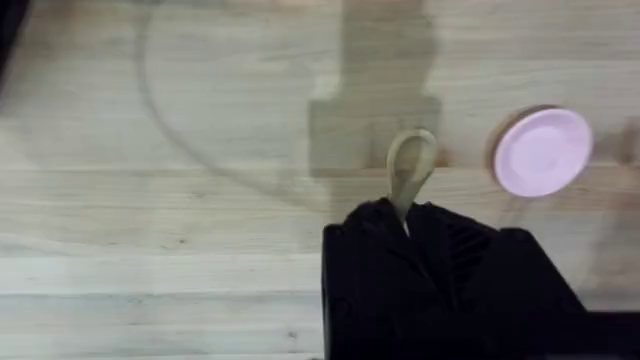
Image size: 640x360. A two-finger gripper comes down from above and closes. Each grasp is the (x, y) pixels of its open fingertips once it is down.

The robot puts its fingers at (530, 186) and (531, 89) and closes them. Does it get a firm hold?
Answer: No

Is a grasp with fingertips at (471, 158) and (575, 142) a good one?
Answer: No

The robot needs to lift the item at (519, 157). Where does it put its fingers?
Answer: [[501, 191], [573, 106]]

